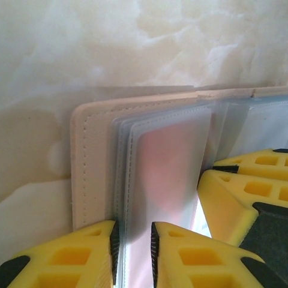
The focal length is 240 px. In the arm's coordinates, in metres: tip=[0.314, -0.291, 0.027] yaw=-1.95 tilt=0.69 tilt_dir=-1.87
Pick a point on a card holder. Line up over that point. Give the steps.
Card holder: at (90, 162)
Where the gripper would land: (131, 229)
Error right in the picture: about -0.014 m
Error up in the picture: about 0.033 m
Picture right, in the arm's axes = (cos(yaw), sin(yaw)) = (cos(-1.95), sin(-1.95)) = (-0.370, -0.929)
Picture up, in the arm's axes = (-sin(yaw), cos(yaw)) = (0.929, -0.370)
Move = error right * picture right + error up * picture up = -0.014 * (-0.370, -0.929) + 0.033 * (0.929, -0.370) = (0.036, 0.001) m
Goal = tip + move = (0.314, -0.291) + (0.036, 0.001) = (0.350, -0.290) m
Distance to move = sqrt(0.036^2 + 0.001^2) = 0.036 m
Lined up already (within 0.02 m)? 0.036 >= 0.02, so no
